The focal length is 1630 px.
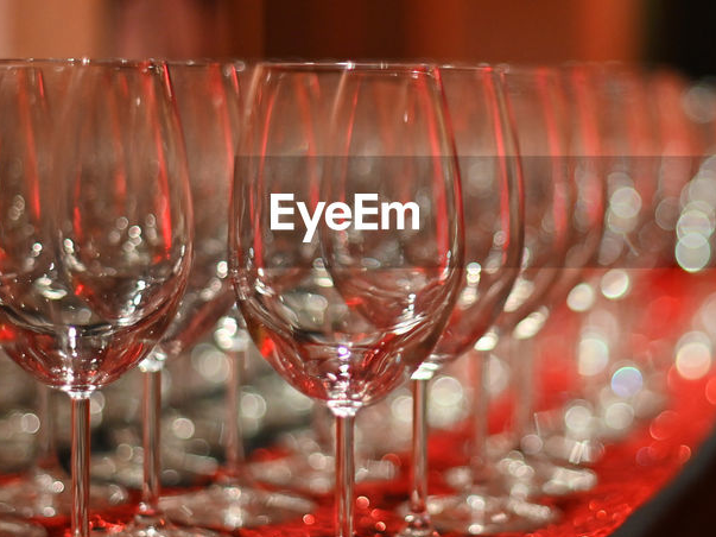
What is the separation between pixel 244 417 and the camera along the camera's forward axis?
4.31 ft

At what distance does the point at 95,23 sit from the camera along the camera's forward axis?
2.90m

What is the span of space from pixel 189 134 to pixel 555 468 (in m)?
0.37

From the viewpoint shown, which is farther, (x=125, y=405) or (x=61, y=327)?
(x=125, y=405)

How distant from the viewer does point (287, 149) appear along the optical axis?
76 cm

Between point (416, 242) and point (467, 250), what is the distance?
0.33ft

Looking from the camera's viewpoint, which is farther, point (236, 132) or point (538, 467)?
point (538, 467)

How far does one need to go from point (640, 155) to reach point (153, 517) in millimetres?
687

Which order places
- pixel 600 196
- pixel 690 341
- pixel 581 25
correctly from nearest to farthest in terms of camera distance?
pixel 600 196, pixel 690 341, pixel 581 25

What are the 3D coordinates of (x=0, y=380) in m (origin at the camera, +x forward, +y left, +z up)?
(1.40, 0.30, -0.09)

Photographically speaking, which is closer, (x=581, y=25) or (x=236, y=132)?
(x=236, y=132)

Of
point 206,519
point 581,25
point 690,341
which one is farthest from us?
point 581,25

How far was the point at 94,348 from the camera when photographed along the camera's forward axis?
30.9 inches

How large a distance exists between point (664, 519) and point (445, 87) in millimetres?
273

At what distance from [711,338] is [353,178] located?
1.03 m

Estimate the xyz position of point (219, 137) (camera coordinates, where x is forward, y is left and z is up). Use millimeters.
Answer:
(930, 79, 75)

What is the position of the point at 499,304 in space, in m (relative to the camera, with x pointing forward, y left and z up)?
(0.90, -0.08, -0.02)

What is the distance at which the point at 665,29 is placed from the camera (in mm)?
7060

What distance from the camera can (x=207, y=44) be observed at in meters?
3.46

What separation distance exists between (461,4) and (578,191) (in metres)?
4.46

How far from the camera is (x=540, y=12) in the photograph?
17.8 feet

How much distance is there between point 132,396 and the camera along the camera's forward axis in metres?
1.33

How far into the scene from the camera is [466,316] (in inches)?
34.7
